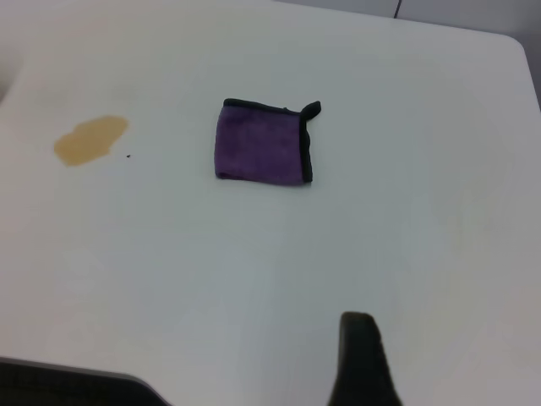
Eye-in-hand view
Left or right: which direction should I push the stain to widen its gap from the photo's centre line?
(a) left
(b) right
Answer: a
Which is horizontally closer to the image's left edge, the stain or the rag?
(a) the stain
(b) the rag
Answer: a
